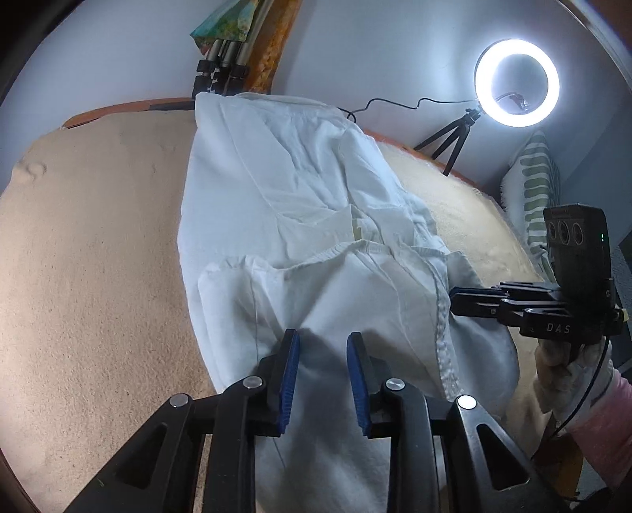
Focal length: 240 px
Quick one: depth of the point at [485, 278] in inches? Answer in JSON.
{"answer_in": 10.7}
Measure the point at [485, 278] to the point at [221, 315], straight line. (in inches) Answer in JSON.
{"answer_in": 12.7}
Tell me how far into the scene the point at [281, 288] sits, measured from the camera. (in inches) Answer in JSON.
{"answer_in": 4.7}
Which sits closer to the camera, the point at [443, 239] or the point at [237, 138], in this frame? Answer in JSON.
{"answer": "point at [237, 138]"}
